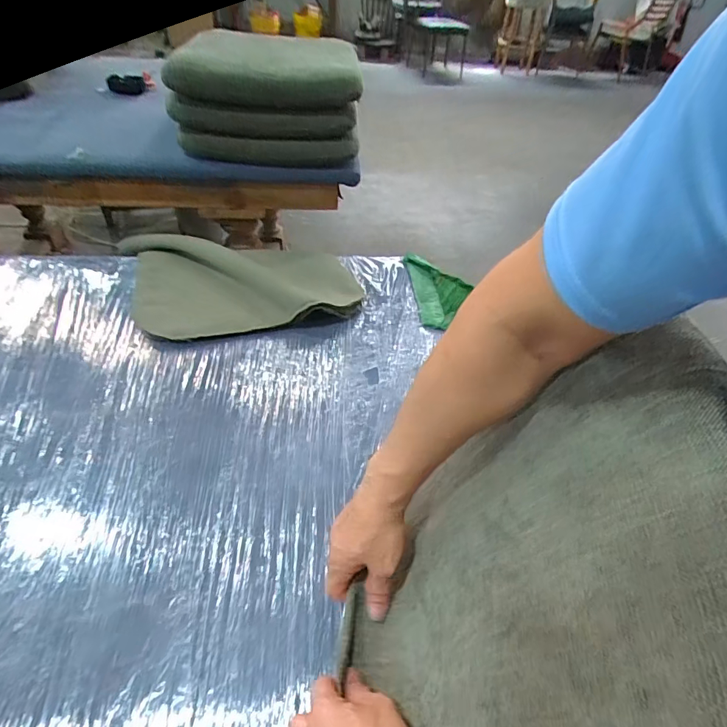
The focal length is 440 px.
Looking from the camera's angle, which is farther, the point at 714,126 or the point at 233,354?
the point at 233,354

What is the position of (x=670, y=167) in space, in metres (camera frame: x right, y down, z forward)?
(0.142, -0.090, 0.204)

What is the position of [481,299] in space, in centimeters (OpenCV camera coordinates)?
(8.7, -4.7, 32.5)

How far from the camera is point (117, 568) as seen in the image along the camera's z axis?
1.753ft

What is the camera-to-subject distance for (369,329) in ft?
2.841

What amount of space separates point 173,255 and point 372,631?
0.810 m

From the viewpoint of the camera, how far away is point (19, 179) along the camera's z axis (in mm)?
1056

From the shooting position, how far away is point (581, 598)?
0.285 m

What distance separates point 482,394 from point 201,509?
1.411ft

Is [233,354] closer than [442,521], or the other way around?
[442,521]

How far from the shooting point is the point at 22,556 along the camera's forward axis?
0.545 m

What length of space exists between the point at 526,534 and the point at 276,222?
2.051 meters

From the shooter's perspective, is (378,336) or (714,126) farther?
(378,336)

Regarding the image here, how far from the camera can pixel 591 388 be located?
1.131 ft

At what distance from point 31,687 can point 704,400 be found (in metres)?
0.656

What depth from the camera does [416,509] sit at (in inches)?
20.64

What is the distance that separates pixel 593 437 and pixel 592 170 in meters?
0.183

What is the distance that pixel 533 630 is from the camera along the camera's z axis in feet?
1.016

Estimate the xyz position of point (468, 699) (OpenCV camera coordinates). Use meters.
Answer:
(0.082, 0.262, 0.344)

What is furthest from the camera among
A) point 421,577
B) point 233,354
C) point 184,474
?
point 233,354

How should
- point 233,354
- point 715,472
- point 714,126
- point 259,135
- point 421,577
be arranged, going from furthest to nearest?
point 259,135 > point 233,354 > point 421,577 > point 715,472 > point 714,126

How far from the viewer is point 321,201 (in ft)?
3.836

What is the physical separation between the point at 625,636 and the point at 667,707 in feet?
0.120
